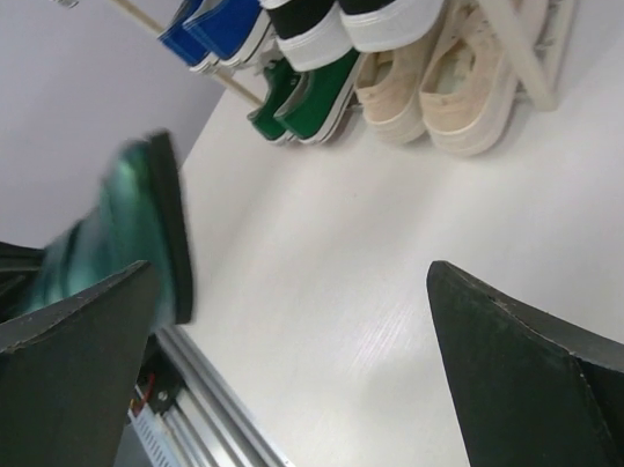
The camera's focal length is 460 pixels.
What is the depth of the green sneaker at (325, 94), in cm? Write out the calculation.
Real size ≈ 6.8 cm
Edges: (306, 79), (345, 109)
Size in the image = √((345 - 306)² + (109 - 79)²) = 49 px
Distance = focal length · real size / size in the image = 460 · 6.8 / 49 = 63.8 cm
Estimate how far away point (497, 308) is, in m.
0.10
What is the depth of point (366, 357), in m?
0.51
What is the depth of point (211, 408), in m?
0.63
